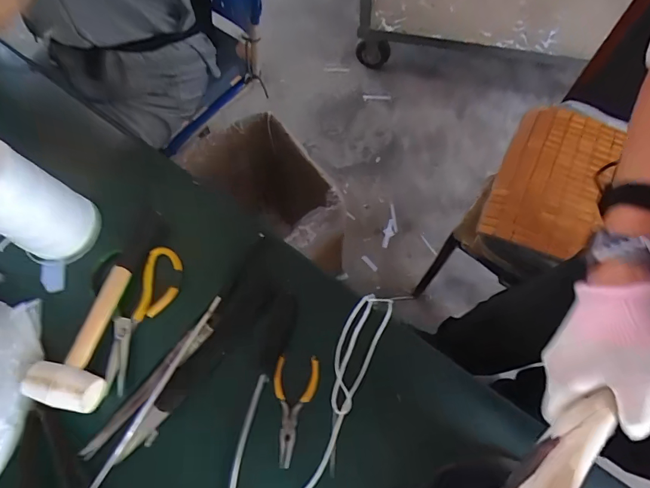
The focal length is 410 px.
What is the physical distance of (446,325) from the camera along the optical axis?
103.3cm

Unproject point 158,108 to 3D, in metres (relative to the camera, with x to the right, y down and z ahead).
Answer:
(-0.386, -0.313, 0.940)

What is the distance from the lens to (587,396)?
1.053 feet

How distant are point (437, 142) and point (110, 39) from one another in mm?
1157

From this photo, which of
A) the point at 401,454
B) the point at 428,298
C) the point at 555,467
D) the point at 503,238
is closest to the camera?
the point at 555,467

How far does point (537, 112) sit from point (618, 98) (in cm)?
14.5

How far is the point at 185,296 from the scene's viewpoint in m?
0.536

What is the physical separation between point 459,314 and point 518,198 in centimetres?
56.0

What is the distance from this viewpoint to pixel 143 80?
899 mm

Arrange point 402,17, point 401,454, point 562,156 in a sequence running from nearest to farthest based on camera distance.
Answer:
point 401,454
point 562,156
point 402,17

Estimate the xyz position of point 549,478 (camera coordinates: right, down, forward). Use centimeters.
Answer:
(16.3, 17.0, 29.6)

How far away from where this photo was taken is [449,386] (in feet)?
1.609

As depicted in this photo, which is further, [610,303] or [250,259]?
[250,259]

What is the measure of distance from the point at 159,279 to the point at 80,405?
0.170 metres

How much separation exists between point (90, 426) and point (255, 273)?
26.1 cm

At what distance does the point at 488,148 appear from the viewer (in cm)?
164.9

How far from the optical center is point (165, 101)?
37.23 inches

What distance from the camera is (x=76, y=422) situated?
477 millimetres

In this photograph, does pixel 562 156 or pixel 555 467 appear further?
pixel 562 156

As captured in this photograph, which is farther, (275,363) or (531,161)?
(531,161)

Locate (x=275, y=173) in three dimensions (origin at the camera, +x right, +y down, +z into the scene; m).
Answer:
(-0.148, -0.211, 1.224)

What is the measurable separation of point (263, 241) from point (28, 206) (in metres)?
0.289

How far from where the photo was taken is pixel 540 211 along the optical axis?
795 mm
